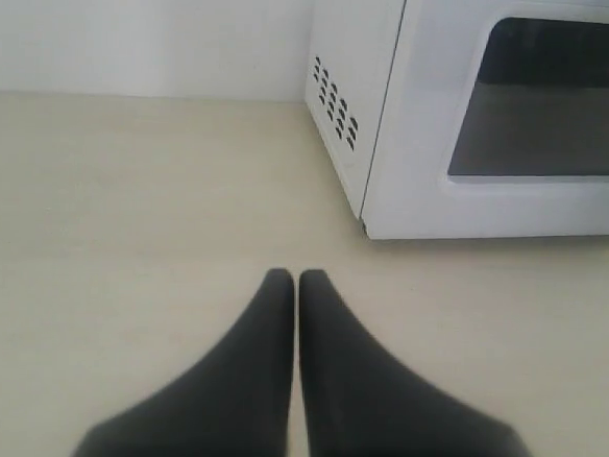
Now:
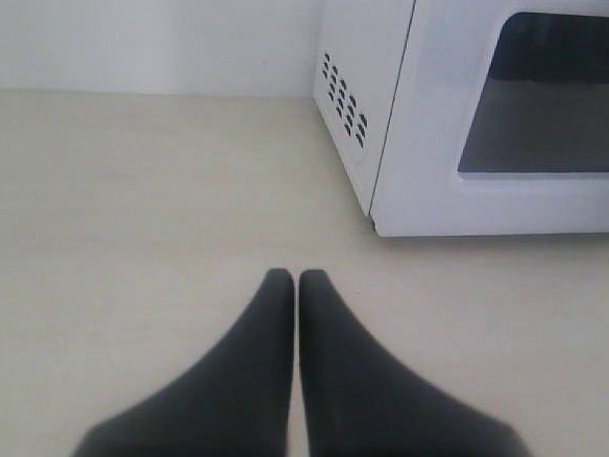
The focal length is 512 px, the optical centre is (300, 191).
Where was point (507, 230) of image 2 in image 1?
[497, 233]
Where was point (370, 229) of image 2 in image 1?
[361, 232]
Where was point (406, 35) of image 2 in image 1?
[396, 39]
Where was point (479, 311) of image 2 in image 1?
[469, 315]
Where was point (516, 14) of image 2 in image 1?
[505, 19]
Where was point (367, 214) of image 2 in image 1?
[358, 217]
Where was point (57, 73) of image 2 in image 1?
[47, 76]
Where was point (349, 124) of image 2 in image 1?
[340, 128]
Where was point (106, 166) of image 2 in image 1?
[96, 169]
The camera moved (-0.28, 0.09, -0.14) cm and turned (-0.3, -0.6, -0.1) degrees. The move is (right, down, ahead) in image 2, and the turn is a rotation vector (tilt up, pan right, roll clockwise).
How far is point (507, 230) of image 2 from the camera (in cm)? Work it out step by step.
Match in image 1: (497, 233)
Lens distortion: small
Corrected for the turn = (497, 233) rotated by (0.3, 0.6, 0.1) degrees = (503, 231)
Disparity in x = 503 - 507 = -4 px, too small to triangulate
Estimated depth: about 43.8 cm
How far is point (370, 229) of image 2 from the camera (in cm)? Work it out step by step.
Match in image 1: (361, 232)
Lens distortion: small
Corrected for the turn = (361, 232) rotated by (0.3, 0.6, 0.1) degrees = (366, 229)
Disparity in x = 366 - 370 = -4 px, too small to triangulate
Estimated depth: about 45.9 cm
